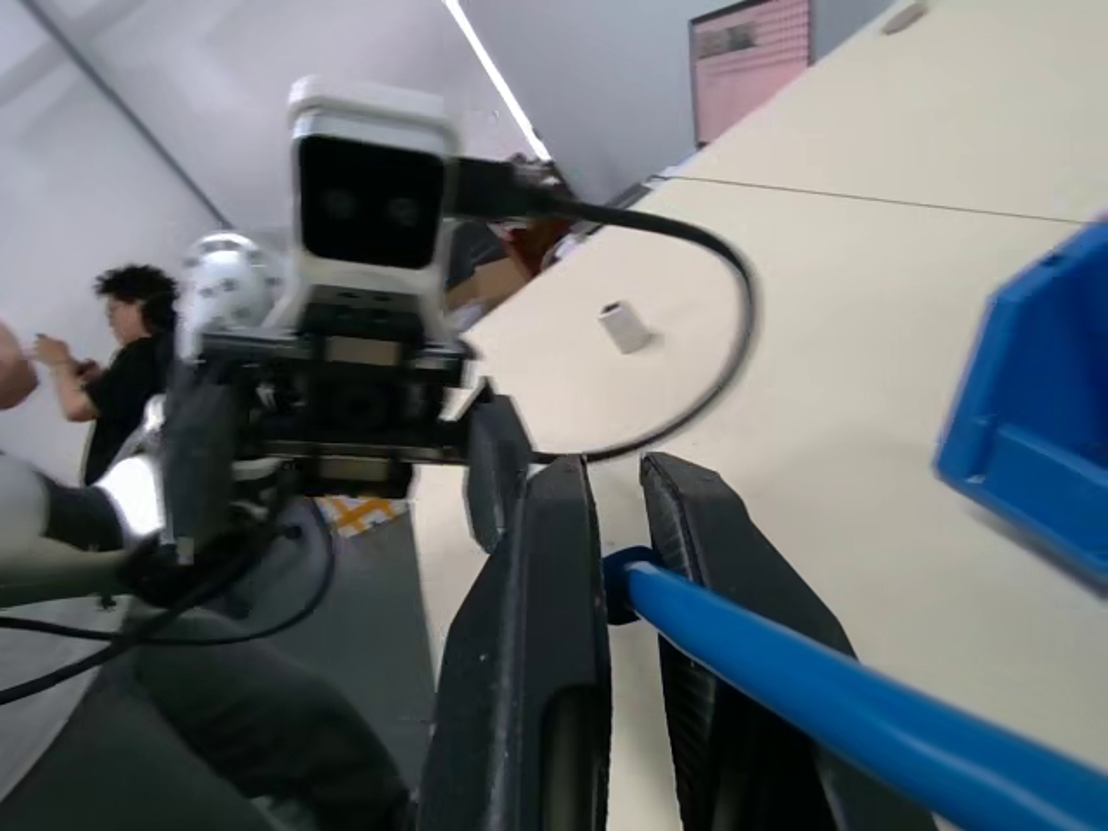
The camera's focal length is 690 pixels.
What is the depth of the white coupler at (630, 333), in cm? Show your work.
Real size ~ 4.0 cm
Endpoints: (608, 305), (642, 349)
Size in pixels = sqrt((642 - 608)**2 + (349 - 305)**2) = 56 px
Distance from the camera = focal length * real size / size in pixels = 690 * 4.0 / 56 = 49.3 cm
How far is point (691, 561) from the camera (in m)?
0.071
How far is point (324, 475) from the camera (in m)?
0.214
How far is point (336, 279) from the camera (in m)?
0.202
